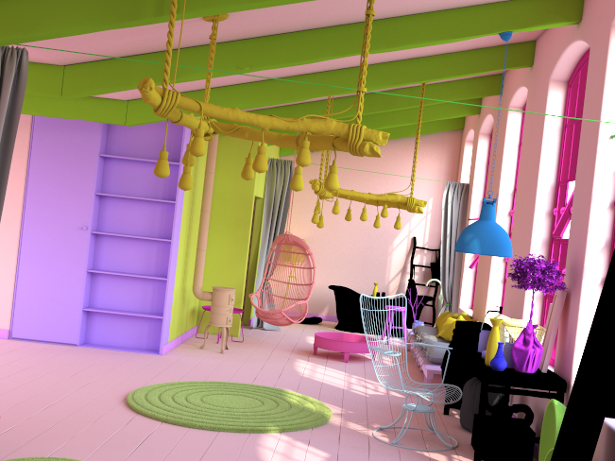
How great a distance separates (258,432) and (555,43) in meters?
4.72

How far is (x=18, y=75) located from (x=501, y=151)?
6687mm

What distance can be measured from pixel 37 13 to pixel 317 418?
13.6 ft

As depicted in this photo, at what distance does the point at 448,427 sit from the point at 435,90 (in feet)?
16.8

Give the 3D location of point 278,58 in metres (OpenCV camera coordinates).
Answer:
(-0.25, -1.51, 7.41)

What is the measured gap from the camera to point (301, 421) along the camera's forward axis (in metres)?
7.40

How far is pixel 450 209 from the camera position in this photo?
13616mm

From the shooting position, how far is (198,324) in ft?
41.1

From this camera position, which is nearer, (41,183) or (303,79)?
(303,79)

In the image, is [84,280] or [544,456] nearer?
[544,456]

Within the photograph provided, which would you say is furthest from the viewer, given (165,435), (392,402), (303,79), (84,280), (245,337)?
(245,337)

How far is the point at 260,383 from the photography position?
30.3 ft

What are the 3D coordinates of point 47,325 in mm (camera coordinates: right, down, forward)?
(-3121, 1147, 10395)

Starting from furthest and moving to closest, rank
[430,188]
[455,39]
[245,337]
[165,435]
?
[430,188] > [245,337] > [455,39] > [165,435]

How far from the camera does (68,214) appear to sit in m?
10.4

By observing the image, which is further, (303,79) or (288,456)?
(303,79)

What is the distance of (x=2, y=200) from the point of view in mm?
5821

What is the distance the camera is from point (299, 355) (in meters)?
11.4

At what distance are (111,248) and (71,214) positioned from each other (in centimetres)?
63

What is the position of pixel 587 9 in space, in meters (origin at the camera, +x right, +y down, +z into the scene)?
(2.42, -1.91, 7.10)

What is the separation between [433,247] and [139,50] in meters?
9.23

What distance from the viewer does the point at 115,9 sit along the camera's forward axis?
5437mm

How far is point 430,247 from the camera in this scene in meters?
15.6
